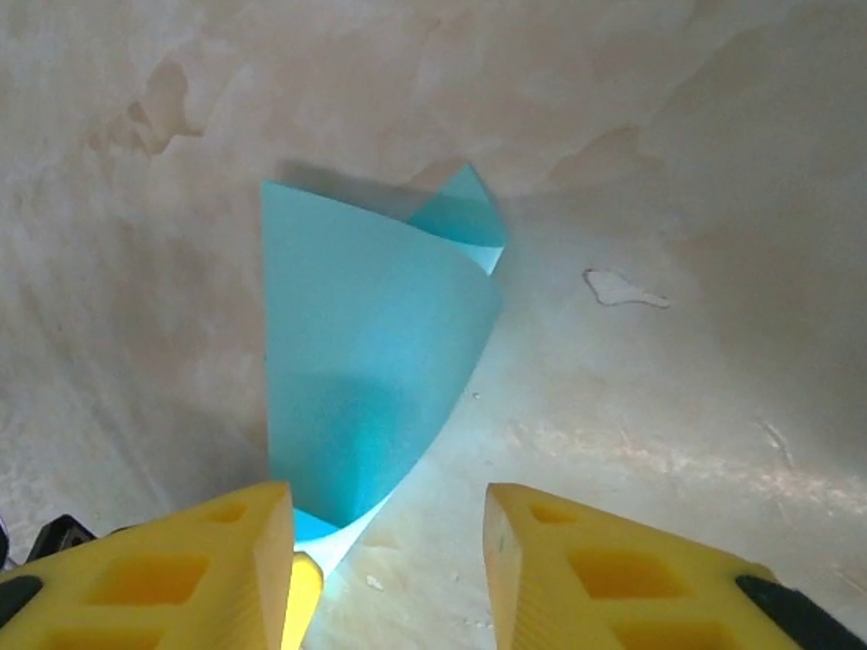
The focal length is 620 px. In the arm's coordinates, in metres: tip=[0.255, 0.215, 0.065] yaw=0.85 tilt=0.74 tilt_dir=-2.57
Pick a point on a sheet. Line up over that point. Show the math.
Sheet: at (364, 369)
Where the gripper would land: (557, 393)
Gap right in the image ~ -0.053 m
Gap up in the image ~ -0.008 m, ignoring height (the point only appears above the landing spot because of the viewpoint)
Image right, in the arm's axes = (cos(yaw), sin(yaw)) = (cos(0.85), sin(0.85)) = (0.660, 0.751)
Image up, in the arm's axes = (-sin(yaw), cos(yaw)) = (-0.751, 0.660)
Move = gap right * image right + gap up * image up = -0.053 * (0.660, 0.751) + (-0.008) * (-0.751, 0.660) = (-0.029, -0.045) m
Goal = tip + move = (0.255, 0.215) + (-0.029, -0.045) = (0.226, 0.170) m
Length of the move = sqrt((-0.029)**2 + (-0.045)**2) = 0.054 m
Lined up before the move (within 0.02 m)? 0.054 >= 0.02, so no
